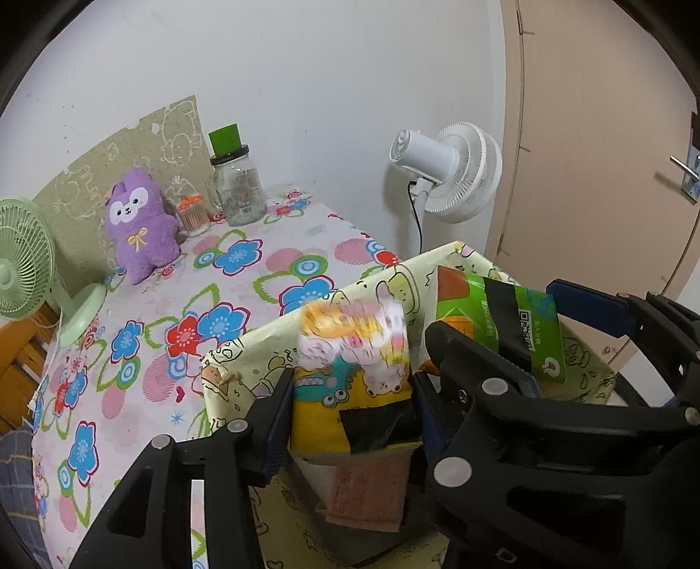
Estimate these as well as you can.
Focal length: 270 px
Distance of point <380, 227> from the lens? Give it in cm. Estimated at 84.8 cm.
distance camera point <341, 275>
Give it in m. The camera is 0.328 m from point <341, 275>.
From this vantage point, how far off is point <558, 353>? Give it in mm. The depth is 100 mm.
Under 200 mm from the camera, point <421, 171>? no
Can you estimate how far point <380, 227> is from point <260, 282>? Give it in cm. Best guess: 59.8 cm.
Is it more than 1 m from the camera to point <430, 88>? no
